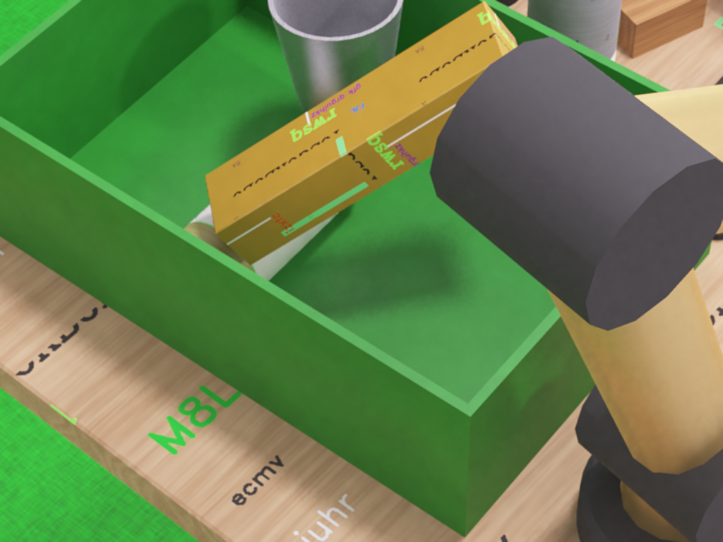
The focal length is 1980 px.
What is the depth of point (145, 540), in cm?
195.0
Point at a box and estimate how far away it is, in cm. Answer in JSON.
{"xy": [351, 139], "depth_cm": 111.3}
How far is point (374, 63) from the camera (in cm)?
120.3
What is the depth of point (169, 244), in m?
1.12
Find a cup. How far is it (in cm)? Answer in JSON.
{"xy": [334, 56], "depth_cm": 118.6}
